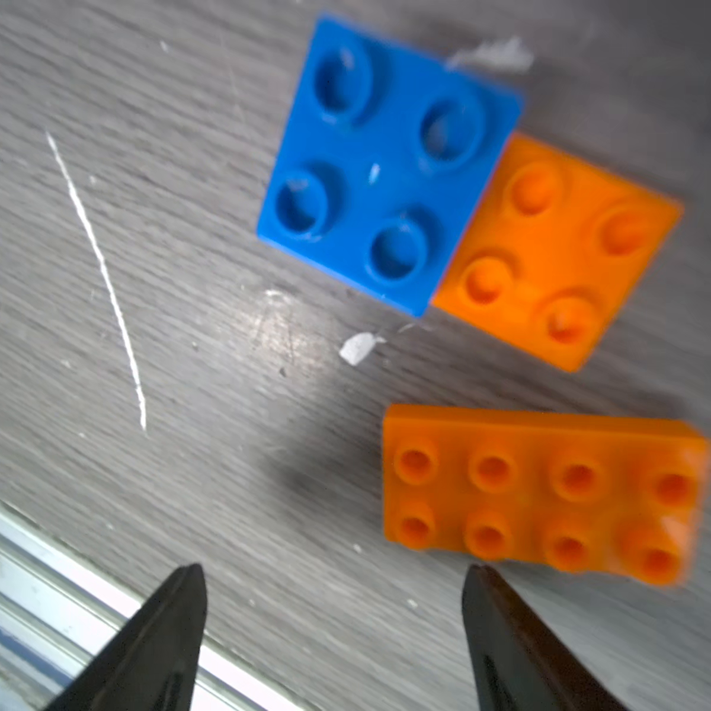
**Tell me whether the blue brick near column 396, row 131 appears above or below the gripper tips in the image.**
The blue brick near column 396, row 131 appears above the gripper tips in the image.

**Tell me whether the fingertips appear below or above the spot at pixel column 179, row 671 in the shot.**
In the shot, the fingertips are above the spot at pixel column 179, row 671.

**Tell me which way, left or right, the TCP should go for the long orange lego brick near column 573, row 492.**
I'm going with right.

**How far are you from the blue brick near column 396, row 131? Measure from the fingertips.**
The blue brick near column 396, row 131 is 9.0 cm away.

